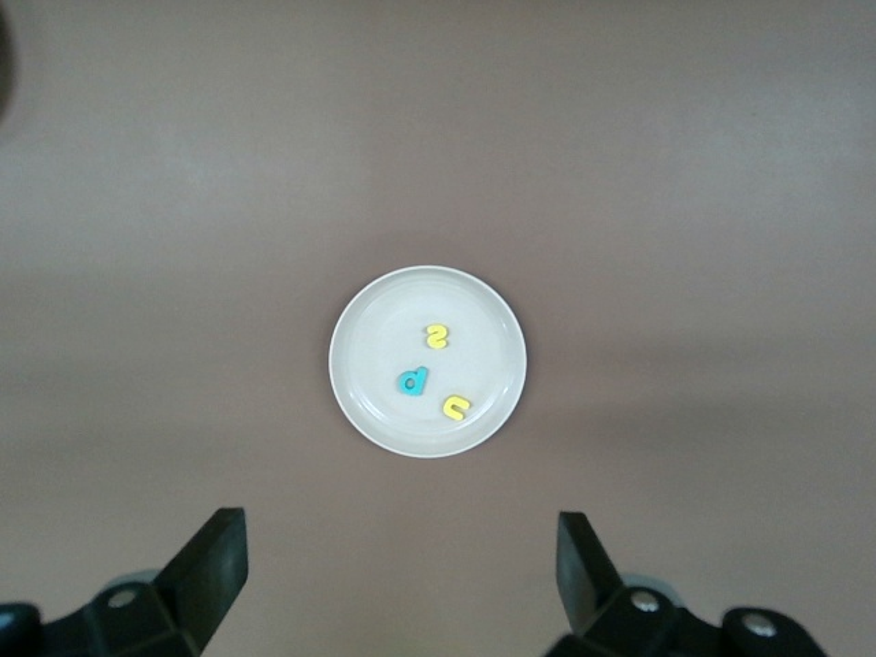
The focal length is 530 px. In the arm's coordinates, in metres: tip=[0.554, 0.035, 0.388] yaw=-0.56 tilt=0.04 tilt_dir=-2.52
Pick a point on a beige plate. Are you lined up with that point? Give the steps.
Beige plate: pixel (371, 344)
Going straight down, the gripper lands at: (432, 333)
Offset right in the picture ≈ -0.063 m
Offset up in the picture ≈ -0.011 m
Picture right, in the arm's axes = (cos(yaw), sin(yaw)) = (cos(-0.56), sin(-0.56)) = (0.847, -0.531)
Picture up, in the arm's axes = (-sin(yaw), cos(yaw)) = (0.531, 0.847)
Move = offset right · picture right + offset up · picture up = -0.063 · (0.847, -0.531) + (-0.011) · (0.531, 0.847) = (-0.059, 0.024) m
Goal = tip + move = (0.554, 0.035) + (-0.059, 0.024) = (0.495, 0.059) m
Distance to move = √((-0.059)² + 0.024²) = 0.064 m
Lined up (within 0.02 m)? 0.064 ≥ 0.02, so no
